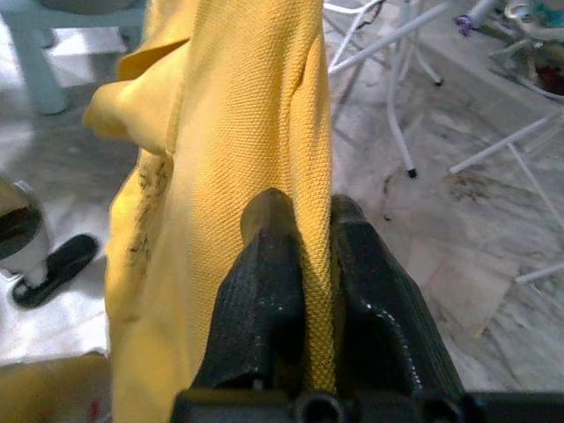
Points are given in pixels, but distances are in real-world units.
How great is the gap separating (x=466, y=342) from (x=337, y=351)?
106.2cm

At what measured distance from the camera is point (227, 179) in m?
0.101

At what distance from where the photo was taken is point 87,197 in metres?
0.873

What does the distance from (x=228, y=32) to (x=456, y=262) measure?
108.9 centimetres

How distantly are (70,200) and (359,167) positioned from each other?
790 mm

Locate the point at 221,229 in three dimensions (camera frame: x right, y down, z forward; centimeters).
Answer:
(-1.7, 0.6, 9.9)

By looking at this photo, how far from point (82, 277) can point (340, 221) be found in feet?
2.852

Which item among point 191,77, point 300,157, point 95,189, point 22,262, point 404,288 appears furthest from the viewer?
point 95,189

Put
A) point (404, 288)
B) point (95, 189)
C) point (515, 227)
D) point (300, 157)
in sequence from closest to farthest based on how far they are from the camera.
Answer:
point (404, 288)
point (300, 157)
point (95, 189)
point (515, 227)

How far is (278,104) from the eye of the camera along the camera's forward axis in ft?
0.320

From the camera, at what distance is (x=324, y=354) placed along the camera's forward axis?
0.215ft

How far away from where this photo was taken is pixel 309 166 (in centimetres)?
8.1

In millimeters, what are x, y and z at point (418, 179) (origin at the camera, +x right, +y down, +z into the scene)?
(434, -94, 1135)

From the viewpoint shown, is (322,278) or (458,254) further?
(458,254)

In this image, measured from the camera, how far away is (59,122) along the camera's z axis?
915 mm

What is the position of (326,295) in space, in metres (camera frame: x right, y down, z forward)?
(0.009, 0.017, 0.068)

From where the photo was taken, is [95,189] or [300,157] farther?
[95,189]

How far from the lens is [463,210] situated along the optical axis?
113.3cm

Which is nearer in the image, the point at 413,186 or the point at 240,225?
the point at 240,225

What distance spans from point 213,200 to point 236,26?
0.053 metres

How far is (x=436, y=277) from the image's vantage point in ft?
3.288

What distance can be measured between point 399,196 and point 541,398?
1.071 metres

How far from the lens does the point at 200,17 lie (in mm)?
133
